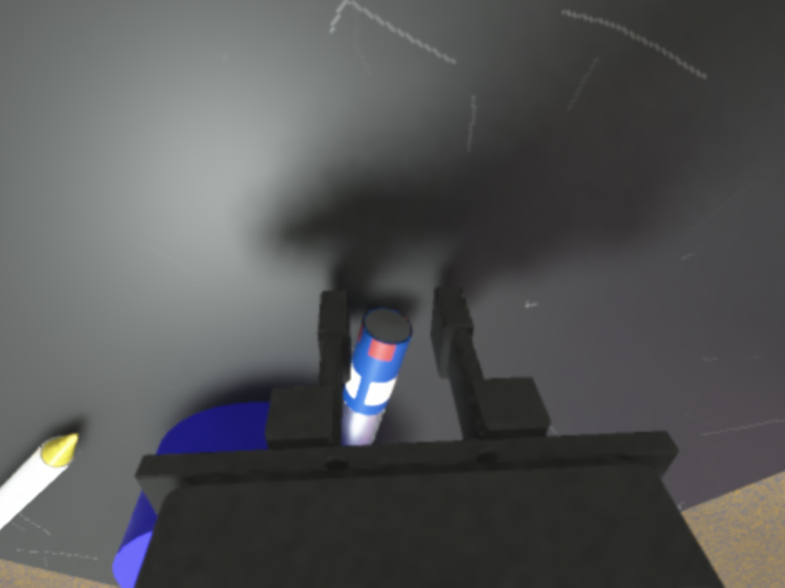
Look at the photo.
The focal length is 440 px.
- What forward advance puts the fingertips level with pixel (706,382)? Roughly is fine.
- 7 millimetres
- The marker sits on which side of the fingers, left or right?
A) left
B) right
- A
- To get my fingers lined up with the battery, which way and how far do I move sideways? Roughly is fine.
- 6 millimetres left
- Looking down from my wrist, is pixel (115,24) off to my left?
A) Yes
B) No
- A
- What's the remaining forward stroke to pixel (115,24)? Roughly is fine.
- 5 millimetres
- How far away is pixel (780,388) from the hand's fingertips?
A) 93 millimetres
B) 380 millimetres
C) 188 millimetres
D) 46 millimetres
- C
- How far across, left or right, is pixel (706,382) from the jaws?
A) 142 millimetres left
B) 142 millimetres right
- B
